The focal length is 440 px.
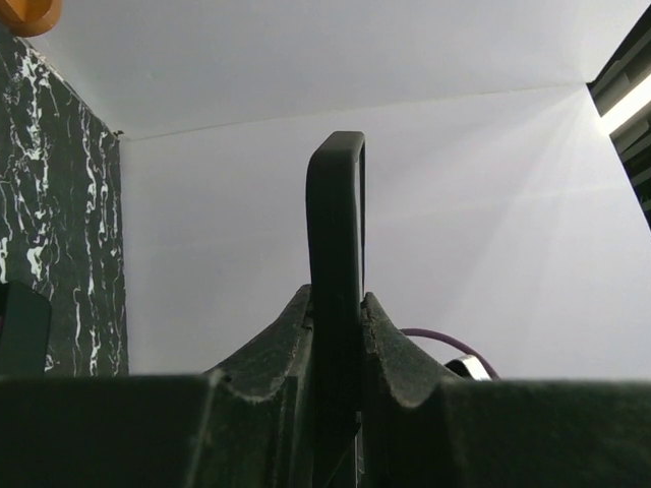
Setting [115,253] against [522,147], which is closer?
[115,253]

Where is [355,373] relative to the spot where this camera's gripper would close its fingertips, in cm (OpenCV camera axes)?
(0.3, 1.3, -4.2)

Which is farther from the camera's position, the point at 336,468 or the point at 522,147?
the point at 522,147

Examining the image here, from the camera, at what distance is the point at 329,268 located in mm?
102

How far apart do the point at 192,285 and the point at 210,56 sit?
393 mm

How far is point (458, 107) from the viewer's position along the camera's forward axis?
2.894 feet

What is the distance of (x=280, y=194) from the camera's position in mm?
855

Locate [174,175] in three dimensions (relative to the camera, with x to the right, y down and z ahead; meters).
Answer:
(-0.293, -0.134, 0.872)

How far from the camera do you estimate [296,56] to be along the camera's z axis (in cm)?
73.9

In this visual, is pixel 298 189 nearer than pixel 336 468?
No

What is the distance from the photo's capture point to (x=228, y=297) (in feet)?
2.64

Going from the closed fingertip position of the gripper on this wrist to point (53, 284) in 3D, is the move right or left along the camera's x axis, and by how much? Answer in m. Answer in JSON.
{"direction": "left", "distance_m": 0.347}

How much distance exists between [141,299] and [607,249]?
0.85 meters

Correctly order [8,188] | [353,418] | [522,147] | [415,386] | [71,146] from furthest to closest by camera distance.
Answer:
[522,147]
[71,146]
[8,188]
[353,418]
[415,386]

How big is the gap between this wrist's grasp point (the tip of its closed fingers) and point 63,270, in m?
0.57

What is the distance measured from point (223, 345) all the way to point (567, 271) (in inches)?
24.82

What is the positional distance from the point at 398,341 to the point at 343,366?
1.7 centimetres

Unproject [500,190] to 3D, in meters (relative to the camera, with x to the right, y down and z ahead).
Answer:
(0.335, -0.102, 0.824)

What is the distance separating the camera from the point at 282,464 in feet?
0.20

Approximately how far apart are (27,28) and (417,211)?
0.64 metres

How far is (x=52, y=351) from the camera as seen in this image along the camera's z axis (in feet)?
1.77

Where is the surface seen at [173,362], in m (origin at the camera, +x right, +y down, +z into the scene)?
(-0.264, 0.207, 0.776)

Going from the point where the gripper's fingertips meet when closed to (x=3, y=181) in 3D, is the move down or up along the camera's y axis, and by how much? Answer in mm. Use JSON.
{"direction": "up", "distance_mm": 90}

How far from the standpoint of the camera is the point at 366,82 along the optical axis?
2.698 ft

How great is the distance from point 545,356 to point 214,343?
578 millimetres

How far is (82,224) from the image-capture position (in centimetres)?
66.2

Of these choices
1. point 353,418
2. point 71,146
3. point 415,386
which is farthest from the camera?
point 71,146
